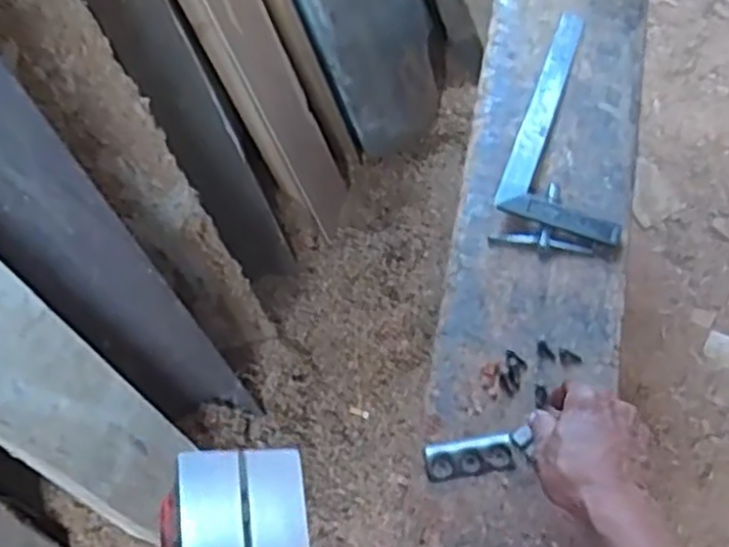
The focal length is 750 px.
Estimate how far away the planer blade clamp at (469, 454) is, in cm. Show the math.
Endpoints: (423, 465), (516, 450)
Physical size ≈ 8.4 cm
Apparent size = sqrt((516 - 423)^2 + (465 - 450)^2) = 94 px
Distance from the camera = focal length * physical size / apparent size = 750 * 8.4 / 94 = 67.0 cm
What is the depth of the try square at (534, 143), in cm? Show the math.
Endpoints: (574, 13), (542, 247)
Physical size ≈ 25.8 cm
Apparent size = sqrt((574 - 542)^2 + (247 - 13)^2) = 236 px
Distance from the camera = focal length * physical size / apparent size = 750 * 25.8 / 236 = 82.0 cm
